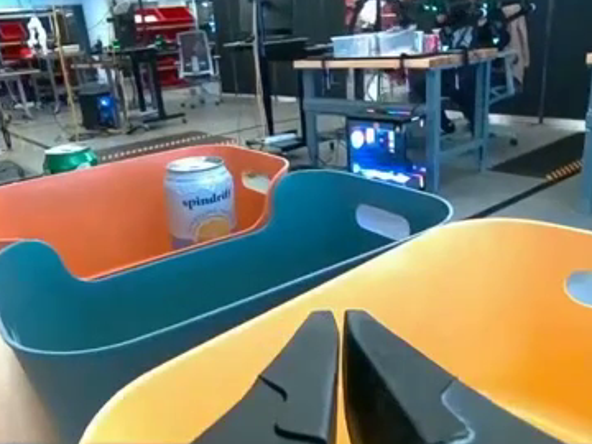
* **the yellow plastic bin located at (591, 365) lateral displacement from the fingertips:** right: 14.3 centimetres
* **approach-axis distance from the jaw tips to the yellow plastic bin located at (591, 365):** 14.1 centimetres
